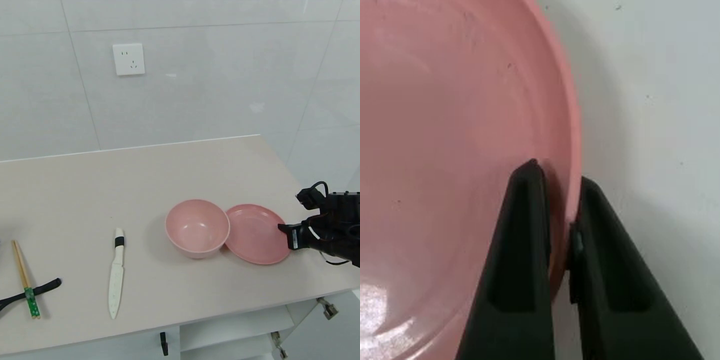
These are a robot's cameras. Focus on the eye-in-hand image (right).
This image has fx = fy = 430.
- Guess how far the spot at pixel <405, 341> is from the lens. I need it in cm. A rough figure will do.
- 13 cm
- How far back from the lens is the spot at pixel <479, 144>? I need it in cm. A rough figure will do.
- 15 cm
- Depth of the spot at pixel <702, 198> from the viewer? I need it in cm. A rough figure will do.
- 14 cm
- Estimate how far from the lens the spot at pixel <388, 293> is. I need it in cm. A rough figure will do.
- 14 cm
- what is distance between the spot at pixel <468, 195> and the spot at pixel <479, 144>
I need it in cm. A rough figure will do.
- 2 cm
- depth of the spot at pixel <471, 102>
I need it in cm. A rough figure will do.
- 15 cm
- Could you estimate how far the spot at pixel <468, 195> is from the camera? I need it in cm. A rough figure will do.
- 14 cm
